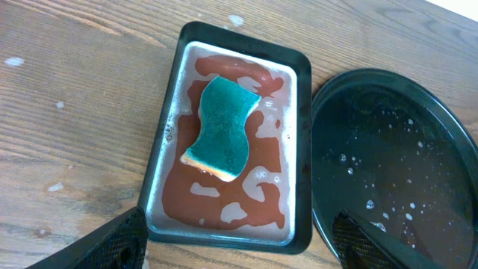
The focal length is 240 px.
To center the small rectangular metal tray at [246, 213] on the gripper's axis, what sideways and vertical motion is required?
It's 0.7 centimeters right and 13.6 centimeters down in the gripper's frame.

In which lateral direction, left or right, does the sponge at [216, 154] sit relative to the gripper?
Left, judging by the image.

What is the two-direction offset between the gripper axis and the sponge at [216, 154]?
To line the gripper up with the sponge at [216, 154] in its own frame, it should move 2.7 centimeters left and 6.8 centimeters down.

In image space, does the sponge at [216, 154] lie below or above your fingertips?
In the picture, the sponge at [216, 154] is above the fingertips.

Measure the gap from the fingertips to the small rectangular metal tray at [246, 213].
Close to 19.8 centimeters.

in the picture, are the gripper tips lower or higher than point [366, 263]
In the picture, the gripper tips appear higher than point [366, 263].

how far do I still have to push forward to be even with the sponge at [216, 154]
Approximately 16.6 centimeters.

